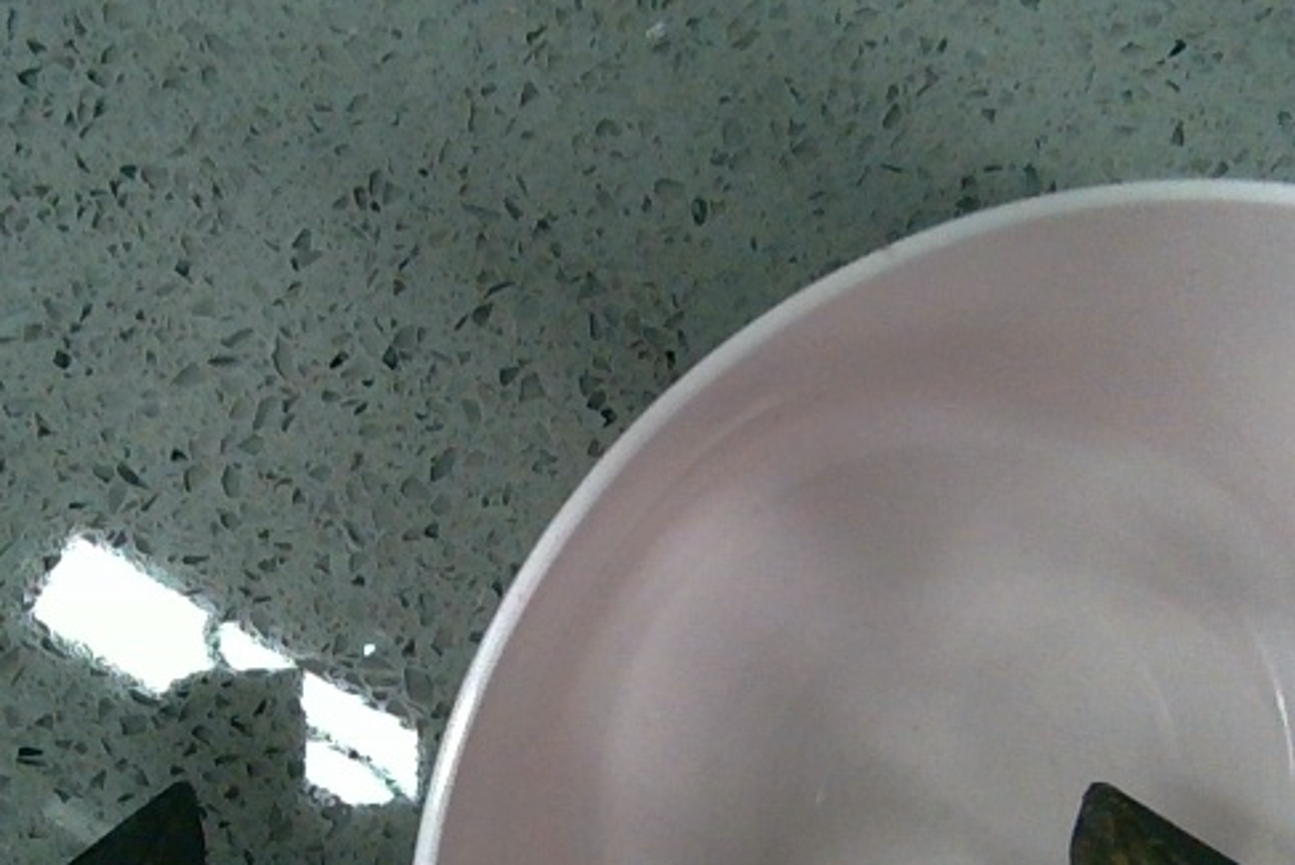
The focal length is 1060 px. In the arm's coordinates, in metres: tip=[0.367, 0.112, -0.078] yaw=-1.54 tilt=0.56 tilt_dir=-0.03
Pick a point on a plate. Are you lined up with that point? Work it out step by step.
Plate: pixel (1003, 528)
Where the gripper would land: (591, 777)
Gap right in the image ≈ 0.050 m
Gap up in the image ≈ 0.030 m
Image right, in the arm's axes = (cos(yaw), sin(yaw)) = (cos(-1.54), sin(-1.54)) = (0.031, -1.000)
Image up, in the arm's axes = (-sin(yaw), cos(yaw)) = (1.000, 0.031)
Move = gap right × image right + gap up × image up = 0.050 × (0.031, -1.000) + 0.030 × (1.000, 0.031) = (0.032, -0.049) m
New position = tip + move = (0.367, 0.112) + (0.032, -0.049) = (0.399, 0.063) m
Distance to move = √(0.032² + (-0.049)²) = 0.059 m
Lined up (within 0.02 m)? 0.059 ≥ 0.02, so no
